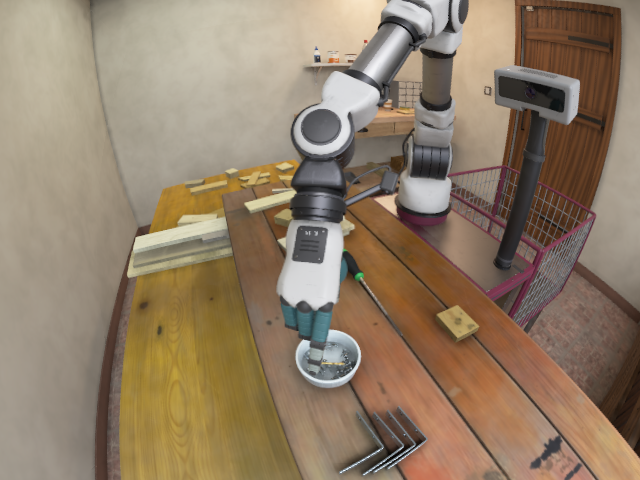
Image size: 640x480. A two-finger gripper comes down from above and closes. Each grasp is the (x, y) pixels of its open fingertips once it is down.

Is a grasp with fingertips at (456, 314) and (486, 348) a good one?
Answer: No

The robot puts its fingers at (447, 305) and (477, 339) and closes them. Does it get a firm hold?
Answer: Yes

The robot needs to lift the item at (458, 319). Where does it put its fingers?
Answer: [[439, 336], [473, 316]]

